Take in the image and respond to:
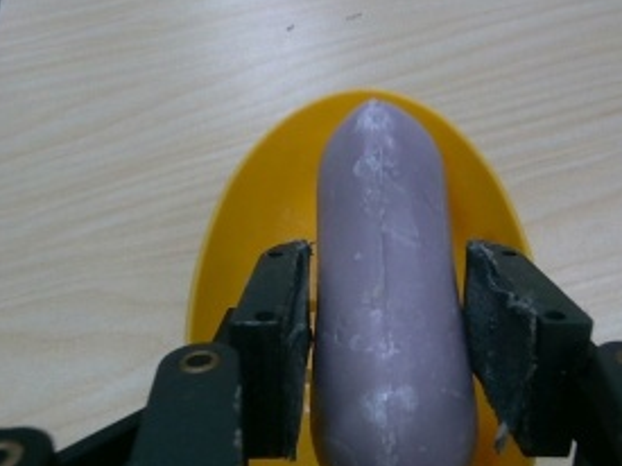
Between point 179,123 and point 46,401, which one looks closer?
point 46,401

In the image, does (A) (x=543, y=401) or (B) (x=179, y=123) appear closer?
(A) (x=543, y=401)

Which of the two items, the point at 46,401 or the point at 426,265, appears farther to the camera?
the point at 46,401

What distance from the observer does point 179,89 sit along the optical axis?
0.778 ft

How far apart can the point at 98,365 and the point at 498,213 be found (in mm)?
134

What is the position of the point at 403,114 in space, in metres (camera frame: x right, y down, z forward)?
(0.018, -0.023, 0.096)

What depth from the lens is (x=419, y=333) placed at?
0.242 ft

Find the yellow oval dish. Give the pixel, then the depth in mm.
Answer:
[247,211], 132 mm

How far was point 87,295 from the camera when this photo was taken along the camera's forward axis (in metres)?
0.181

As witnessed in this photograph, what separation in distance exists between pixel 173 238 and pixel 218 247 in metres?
0.073

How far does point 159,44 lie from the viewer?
10.18 inches

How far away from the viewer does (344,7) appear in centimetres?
26.0

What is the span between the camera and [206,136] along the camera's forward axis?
218 millimetres

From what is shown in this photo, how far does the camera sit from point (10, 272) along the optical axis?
0.190 m

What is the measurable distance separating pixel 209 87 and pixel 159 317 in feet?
0.382

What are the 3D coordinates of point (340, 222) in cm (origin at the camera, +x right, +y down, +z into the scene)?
(0.6, -0.2, 8.9)

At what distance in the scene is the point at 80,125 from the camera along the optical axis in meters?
0.230

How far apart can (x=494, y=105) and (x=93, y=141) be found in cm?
17.6
